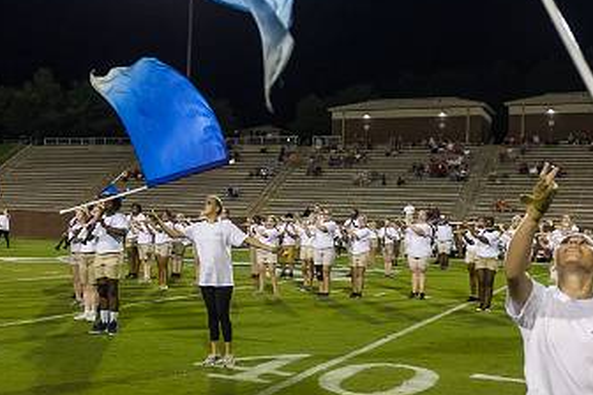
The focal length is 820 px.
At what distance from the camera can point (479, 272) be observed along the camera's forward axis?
1728 centimetres

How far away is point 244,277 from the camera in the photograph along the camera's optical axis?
2369cm

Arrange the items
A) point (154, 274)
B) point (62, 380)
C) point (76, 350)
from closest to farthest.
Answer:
point (62, 380) → point (76, 350) → point (154, 274)

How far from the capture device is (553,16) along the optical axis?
3960mm

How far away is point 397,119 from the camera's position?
63.6m

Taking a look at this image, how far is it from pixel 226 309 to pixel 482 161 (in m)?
45.7

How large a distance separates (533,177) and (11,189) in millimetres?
35478

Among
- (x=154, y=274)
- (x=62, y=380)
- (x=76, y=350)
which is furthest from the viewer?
(x=154, y=274)

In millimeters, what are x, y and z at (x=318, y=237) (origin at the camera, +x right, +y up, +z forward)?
(480, -925, 19155)

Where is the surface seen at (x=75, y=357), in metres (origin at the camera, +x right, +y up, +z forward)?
(-2.82, -2.04, 10.14)

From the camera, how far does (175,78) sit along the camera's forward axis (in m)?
11.1

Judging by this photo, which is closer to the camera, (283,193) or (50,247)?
(50,247)

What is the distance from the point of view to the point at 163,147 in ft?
35.3

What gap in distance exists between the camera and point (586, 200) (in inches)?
1859

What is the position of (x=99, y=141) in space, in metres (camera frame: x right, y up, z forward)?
(-18.07, 5.10, 73.40)

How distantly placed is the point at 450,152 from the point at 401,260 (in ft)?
72.8

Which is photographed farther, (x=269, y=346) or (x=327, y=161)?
(x=327, y=161)

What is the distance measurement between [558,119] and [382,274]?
38488mm

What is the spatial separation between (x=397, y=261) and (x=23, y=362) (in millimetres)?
25130

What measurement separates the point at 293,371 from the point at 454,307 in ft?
27.0

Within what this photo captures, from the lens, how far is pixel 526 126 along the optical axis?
62.1 metres

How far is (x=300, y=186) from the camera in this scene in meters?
53.3

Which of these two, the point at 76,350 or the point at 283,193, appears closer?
the point at 76,350
